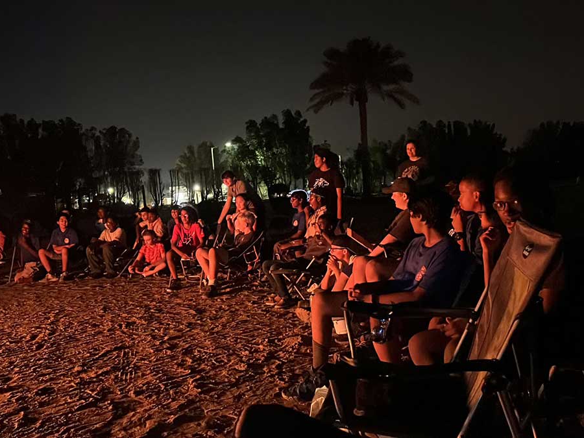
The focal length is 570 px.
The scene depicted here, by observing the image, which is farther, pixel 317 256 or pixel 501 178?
pixel 317 256

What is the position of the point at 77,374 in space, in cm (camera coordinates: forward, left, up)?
(427, 164, -119)

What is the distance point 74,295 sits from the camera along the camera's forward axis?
7.78m

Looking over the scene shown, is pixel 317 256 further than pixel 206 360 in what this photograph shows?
Yes

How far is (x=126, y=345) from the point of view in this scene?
5.06m

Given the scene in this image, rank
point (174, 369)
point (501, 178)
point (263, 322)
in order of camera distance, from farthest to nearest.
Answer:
point (263, 322) > point (174, 369) > point (501, 178)

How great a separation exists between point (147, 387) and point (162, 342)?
3.84 feet

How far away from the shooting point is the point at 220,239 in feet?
28.9

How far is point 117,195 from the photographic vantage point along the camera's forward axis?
31967 millimetres

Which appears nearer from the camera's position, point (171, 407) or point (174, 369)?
point (171, 407)

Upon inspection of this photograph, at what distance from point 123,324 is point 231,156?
125ft

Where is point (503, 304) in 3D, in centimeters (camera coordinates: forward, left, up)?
(251, -90, -37)

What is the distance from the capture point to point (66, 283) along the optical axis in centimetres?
890

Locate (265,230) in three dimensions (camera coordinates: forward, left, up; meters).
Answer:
(7.81, 0.36, -0.16)

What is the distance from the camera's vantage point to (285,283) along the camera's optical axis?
6499 millimetres

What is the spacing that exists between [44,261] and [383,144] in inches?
1460

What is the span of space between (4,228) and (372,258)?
32.2 ft

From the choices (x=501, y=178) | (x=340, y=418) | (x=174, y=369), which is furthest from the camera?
(x=174, y=369)

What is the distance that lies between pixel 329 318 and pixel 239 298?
3.41 meters

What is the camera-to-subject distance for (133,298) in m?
7.28

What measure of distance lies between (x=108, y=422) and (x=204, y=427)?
62 centimetres

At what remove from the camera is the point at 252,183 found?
3916 centimetres

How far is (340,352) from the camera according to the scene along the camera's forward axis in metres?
4.42
